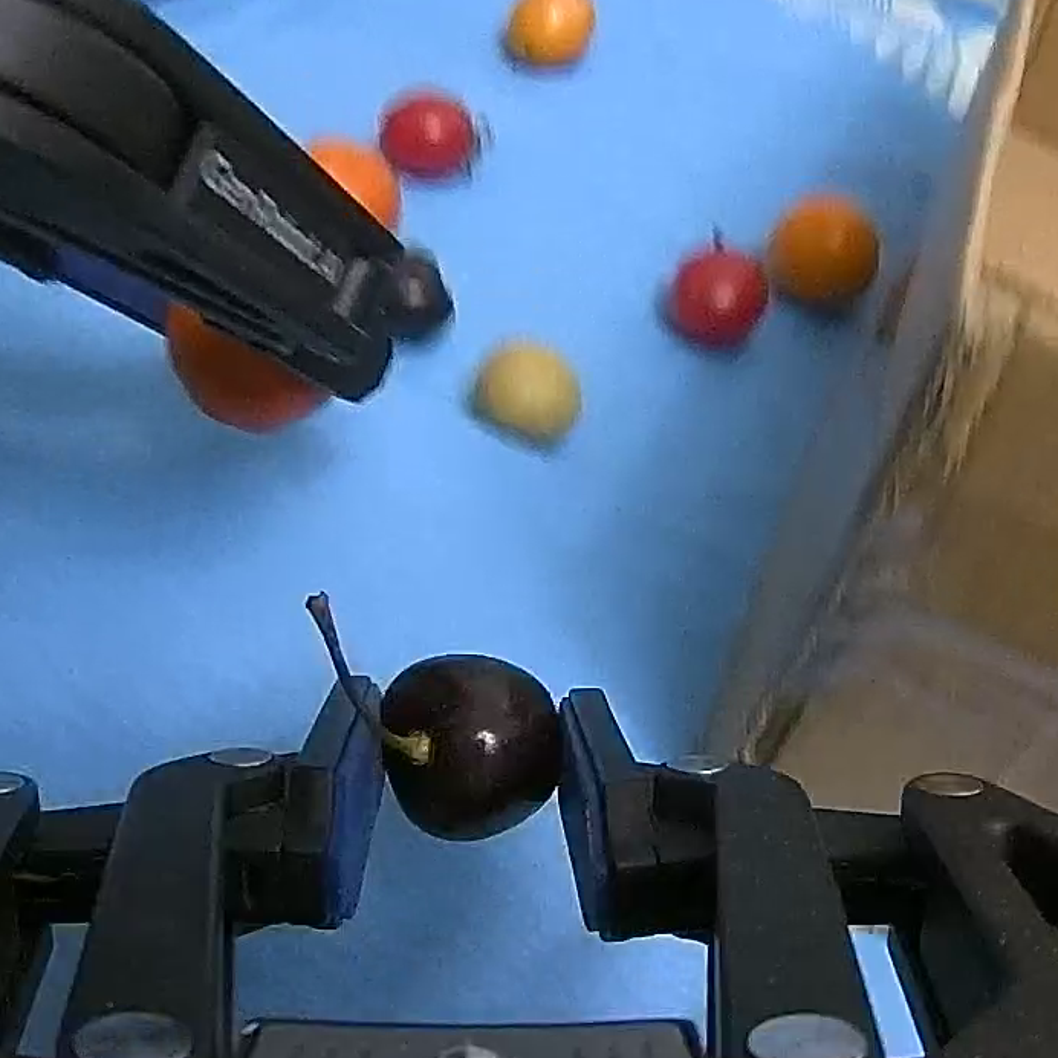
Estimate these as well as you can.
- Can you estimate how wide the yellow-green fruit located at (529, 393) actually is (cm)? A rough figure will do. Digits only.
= 3
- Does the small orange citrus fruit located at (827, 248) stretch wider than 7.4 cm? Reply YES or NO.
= NO
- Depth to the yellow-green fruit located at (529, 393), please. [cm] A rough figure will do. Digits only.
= 29
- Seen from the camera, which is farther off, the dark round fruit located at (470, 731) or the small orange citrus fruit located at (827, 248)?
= small orange citrus fruit
